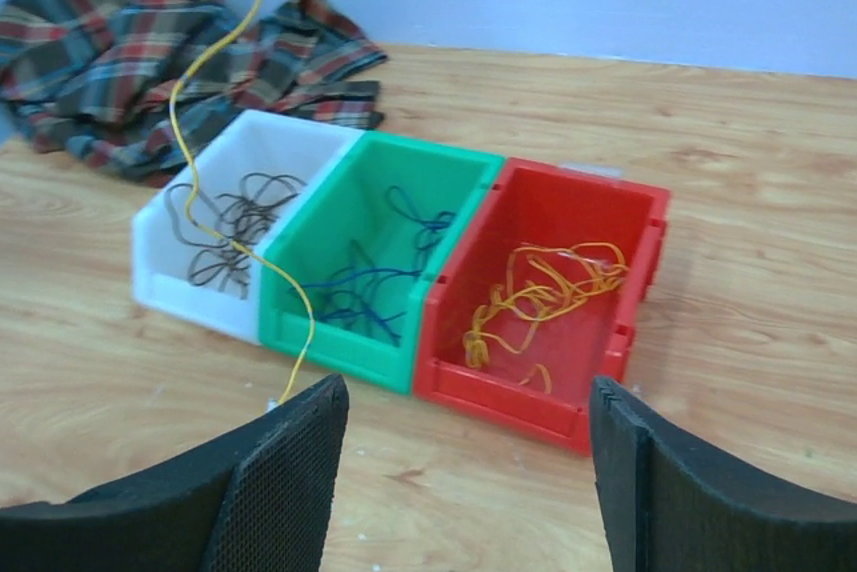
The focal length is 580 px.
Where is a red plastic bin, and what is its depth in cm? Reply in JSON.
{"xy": [557, 207], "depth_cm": 42.4}
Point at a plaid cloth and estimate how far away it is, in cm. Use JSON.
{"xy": [83, 60], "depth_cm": 61.5}
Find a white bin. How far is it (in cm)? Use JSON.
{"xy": [275, 146], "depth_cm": 49.5}
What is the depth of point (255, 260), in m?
0.387
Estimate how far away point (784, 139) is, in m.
0.523
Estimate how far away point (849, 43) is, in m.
0.546
